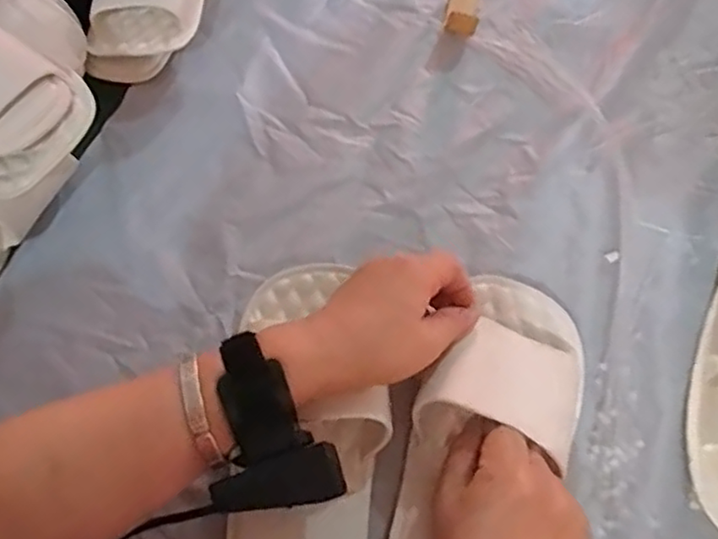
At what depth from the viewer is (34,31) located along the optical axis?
49.0 cm

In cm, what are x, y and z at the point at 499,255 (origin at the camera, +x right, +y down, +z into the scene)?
(10.2, -1.1, 50.0)

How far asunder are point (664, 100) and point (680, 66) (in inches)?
1.74

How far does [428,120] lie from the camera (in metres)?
0.55

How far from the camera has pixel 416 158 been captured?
529mm

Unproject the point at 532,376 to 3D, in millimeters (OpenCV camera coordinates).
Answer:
(105, 65, 423)

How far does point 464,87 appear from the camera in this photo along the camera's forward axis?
565 mm

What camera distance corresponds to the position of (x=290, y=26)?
58.1 cm

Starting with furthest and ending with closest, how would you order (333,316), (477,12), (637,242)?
(477,12) > (637,242) > (333,316)

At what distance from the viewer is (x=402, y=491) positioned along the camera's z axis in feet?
1.37

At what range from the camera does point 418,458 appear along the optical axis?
0.42 metres

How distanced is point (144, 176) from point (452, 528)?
33.7cm

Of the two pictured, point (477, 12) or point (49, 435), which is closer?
point (49, 435)

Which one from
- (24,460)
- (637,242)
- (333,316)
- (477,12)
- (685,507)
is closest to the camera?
(24,460)

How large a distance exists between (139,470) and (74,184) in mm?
266

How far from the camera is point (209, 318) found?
0.47 m

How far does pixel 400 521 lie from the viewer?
0.41 meters

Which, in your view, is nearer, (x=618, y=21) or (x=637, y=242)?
(x=637, y=242)

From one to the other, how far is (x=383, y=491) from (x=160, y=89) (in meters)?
0.36

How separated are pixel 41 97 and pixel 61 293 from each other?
0.15 metres

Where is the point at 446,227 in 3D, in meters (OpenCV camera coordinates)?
(0.065, -0.032, 0.507)

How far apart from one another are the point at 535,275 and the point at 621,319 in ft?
0.20
